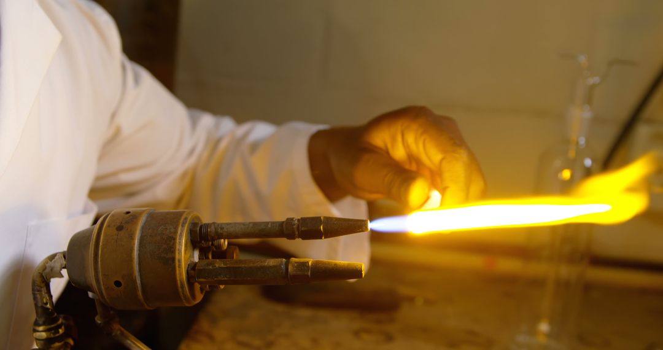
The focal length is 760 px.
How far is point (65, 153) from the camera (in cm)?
64.7
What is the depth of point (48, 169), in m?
0.622
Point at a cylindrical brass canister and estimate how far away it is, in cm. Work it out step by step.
Pixel: (135, 259)
Edges: (67, 259), (196, 259)
Span in pixels = 196 - 67 = 129 px
Real span: about 8.5 cm
Distance from the camera = focal length * real span / span in pixels = 760 * 8.5 / 129 = 50.1 cm
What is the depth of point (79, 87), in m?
0.682
